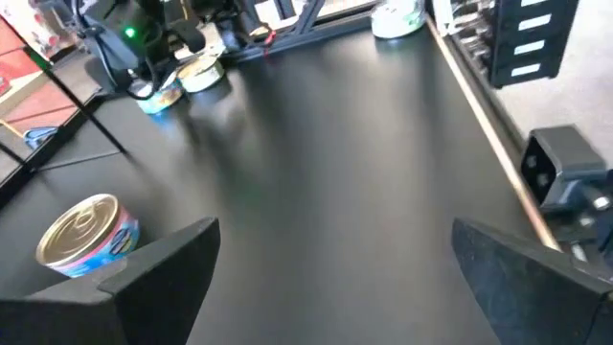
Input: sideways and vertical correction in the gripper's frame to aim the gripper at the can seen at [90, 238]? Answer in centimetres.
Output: You'd move 22.4 cm to the left and 10.4 cm down.
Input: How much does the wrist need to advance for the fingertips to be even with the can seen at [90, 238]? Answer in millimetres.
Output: 163 mm ahead.
